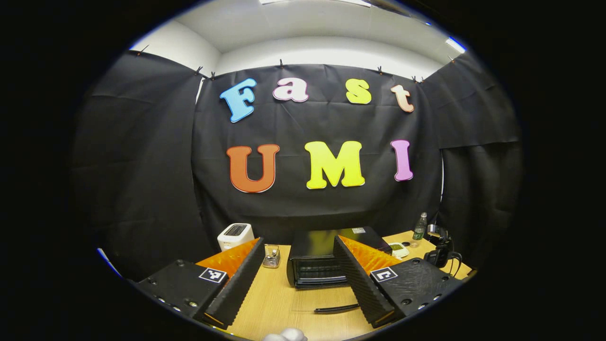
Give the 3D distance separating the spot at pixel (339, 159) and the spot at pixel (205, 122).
Roughly 807 millimeters
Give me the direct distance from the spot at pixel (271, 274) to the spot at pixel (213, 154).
Roughly 735 millimeters
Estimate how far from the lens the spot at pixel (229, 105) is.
Roughly 744 millimeters
